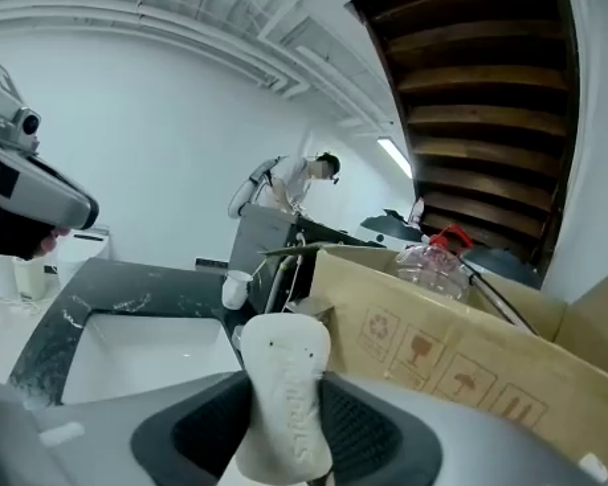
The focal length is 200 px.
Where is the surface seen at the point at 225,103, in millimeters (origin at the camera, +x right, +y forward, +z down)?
(-807, 1913, -1542)

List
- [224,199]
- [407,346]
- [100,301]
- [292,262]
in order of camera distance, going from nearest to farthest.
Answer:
1. [407,346]
2. [100,301]
3. [292,262]
4. [224,199]

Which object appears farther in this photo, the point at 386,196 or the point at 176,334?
the point at 386,196

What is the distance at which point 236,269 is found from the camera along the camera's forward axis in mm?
1044

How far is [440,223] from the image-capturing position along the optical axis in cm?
204.1

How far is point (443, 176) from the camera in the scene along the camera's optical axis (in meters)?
1.701

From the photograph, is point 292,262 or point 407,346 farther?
point 292,262

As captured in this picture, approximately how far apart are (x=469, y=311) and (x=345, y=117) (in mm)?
3185

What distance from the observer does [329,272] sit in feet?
1.115

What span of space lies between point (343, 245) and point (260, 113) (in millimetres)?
2367

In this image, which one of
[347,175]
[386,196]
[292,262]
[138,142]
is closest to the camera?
[292,262]

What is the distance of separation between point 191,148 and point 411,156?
217.6 centimetres

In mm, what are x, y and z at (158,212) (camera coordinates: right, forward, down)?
(-1522, 1823, -366)

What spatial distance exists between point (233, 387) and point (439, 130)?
206.8cm

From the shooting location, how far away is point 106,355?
0.692 feet

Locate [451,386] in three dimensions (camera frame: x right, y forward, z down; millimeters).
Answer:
(156, 151, 139)

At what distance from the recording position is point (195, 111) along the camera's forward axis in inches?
69.57

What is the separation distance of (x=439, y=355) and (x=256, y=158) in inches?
98.59

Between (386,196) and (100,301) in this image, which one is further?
(386,196)

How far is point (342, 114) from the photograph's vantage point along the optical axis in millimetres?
2666

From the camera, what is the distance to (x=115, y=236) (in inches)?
62.71

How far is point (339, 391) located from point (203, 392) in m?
0.058

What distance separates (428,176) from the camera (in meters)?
1.818
